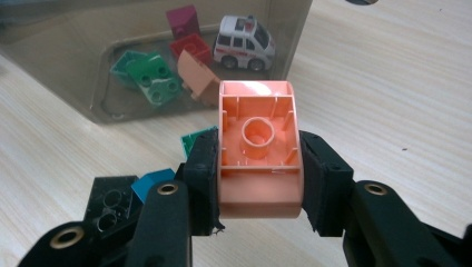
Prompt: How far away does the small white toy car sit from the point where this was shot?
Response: 6.6 inches

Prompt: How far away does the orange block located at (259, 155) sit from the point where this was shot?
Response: 3.8 inches

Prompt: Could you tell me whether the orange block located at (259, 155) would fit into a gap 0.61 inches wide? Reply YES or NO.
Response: NO

